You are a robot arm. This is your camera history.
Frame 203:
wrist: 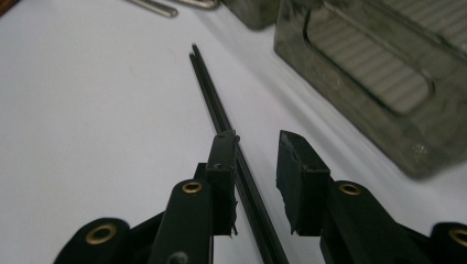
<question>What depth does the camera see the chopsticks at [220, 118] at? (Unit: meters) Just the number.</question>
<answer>0.172</answer>
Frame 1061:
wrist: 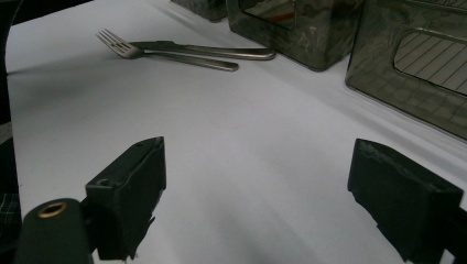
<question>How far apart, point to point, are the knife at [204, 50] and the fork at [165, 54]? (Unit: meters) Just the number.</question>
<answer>0.049</answer>
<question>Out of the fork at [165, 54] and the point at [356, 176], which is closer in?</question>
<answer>point at [356, 176]</answer>
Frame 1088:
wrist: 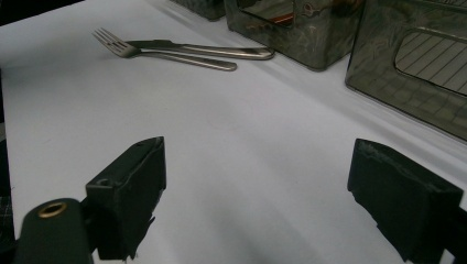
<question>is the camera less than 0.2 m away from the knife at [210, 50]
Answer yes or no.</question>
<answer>No</answer>
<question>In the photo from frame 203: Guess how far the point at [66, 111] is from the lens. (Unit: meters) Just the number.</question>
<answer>0.182</answer>
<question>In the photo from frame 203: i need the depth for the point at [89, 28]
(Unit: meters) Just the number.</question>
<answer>0.233</answer>
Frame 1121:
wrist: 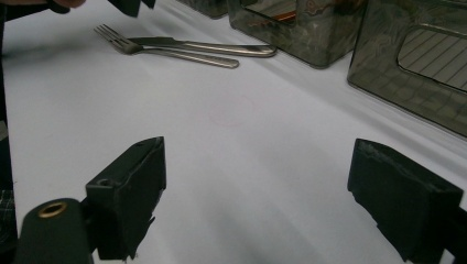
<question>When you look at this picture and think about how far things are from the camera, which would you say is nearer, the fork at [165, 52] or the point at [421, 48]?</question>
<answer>point at [421, 48]</answer>
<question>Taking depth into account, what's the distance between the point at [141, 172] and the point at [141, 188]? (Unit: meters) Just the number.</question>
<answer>0.005</answer>
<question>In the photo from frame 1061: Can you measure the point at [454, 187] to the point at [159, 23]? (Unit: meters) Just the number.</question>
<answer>0.388</answer>
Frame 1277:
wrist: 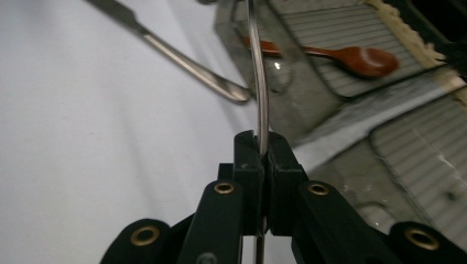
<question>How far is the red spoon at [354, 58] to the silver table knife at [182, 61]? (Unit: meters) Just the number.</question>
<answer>0.174</answer>
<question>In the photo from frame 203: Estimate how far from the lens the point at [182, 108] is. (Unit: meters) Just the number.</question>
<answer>0.179</answer>
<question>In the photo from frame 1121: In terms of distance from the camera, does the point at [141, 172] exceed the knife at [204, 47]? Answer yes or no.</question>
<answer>No</answer>
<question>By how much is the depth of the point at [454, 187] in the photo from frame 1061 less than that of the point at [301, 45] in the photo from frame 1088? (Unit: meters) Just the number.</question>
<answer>0.161</answer>
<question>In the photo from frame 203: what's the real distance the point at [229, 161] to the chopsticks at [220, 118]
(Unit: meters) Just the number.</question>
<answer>0.099</answer>
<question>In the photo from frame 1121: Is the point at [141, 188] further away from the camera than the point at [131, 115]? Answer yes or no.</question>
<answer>No</answer>
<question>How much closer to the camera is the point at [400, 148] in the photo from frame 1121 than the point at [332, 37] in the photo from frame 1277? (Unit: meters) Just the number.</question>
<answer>0.126</answer>
